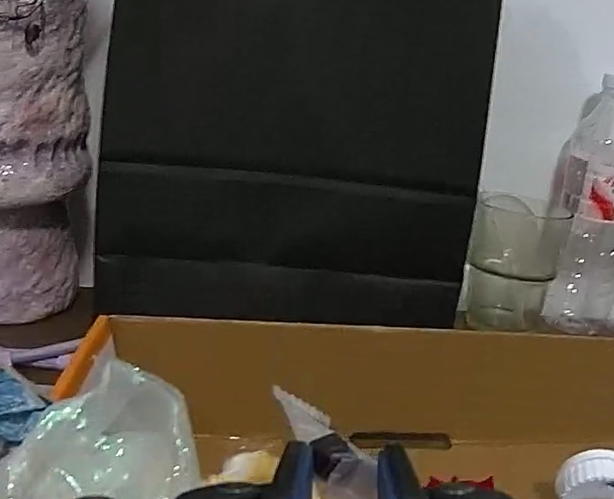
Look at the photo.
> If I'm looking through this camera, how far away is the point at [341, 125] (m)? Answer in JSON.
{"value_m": 0.423}
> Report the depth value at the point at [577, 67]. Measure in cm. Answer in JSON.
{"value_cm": 52.2}
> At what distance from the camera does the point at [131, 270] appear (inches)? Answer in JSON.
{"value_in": 17.1}
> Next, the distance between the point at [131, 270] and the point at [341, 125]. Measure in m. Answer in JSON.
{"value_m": 0.171}
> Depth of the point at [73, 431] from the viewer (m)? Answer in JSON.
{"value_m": 0.162}
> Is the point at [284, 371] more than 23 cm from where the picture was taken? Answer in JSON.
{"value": true}
